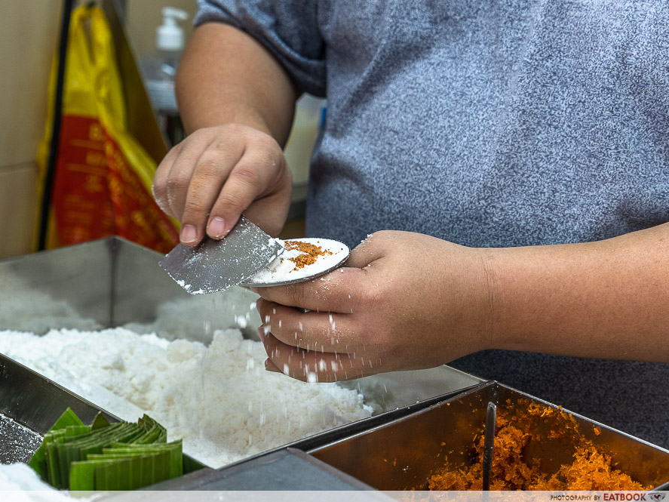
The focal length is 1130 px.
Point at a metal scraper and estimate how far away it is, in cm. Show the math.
Position in the image: (222, 259)
Edges: (169, 274), (282, 242)
Span in pixels = √((282 - 169)² + (274 - 242)²) = 117 px
Physical span ≈ 7.1 cm
Distance from the camera = focal length · physical span / span in pixels = 1130 · 7.1 / 117 = 68.6 cm
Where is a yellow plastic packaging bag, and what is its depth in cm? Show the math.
Position in the image: (98, 151)
Edges: (78, 8), (112, 232)
Span in pixels = √((112 - 78)² + (232 - 8)²) = 227 px
Physical span ≈ 25.0 cm
Distance from the camera = focal length · physical span / span in pixels = 1130 · 25.0 / 227 = 124.4 cm
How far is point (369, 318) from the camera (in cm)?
63.5
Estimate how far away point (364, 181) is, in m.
0.80
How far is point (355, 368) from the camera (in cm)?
65.1
